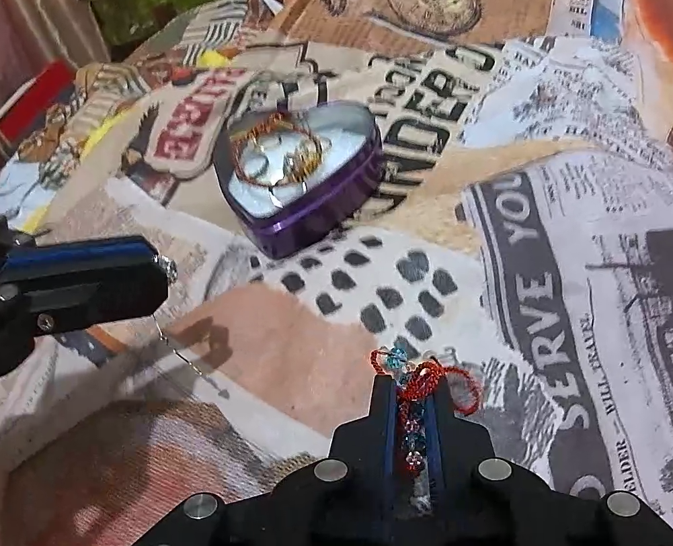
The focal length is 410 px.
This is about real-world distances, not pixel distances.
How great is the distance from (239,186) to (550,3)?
1.849 feet

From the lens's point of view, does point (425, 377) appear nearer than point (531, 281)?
Yes

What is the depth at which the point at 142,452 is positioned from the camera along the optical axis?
124mm

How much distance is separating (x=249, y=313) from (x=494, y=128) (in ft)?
0.630

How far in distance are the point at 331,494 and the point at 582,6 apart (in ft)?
2.289

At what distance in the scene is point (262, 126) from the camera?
10.15 inches

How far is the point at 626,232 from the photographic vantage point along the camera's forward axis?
15.9 cm

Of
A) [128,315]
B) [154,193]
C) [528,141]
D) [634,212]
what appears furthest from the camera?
[154,193]

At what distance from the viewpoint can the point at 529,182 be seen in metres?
0.173

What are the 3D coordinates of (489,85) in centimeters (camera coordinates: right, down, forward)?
(11.2, -14.6, 28.1)

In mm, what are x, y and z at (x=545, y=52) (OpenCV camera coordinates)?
(176, -199, 295)

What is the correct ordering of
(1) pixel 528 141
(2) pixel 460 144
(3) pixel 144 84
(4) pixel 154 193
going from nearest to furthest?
(1) pixel 528 141
(2) pixel 460 144
(4) pixel 154 193
(3) pixel 144 84

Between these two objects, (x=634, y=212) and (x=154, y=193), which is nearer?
(x=634, y=212)

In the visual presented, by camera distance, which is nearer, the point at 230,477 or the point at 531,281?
the point at 230,477

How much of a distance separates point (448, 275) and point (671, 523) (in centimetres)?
12.8

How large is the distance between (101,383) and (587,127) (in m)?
0.284

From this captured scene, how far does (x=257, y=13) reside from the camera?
2.787 feet

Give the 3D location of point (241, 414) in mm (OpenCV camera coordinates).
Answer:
(-34, 48, 135)

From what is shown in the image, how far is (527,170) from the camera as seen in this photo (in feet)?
0.587

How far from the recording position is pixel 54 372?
199mm

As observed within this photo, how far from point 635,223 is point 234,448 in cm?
19.9

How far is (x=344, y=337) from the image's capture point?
0.148m

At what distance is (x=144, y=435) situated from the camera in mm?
128
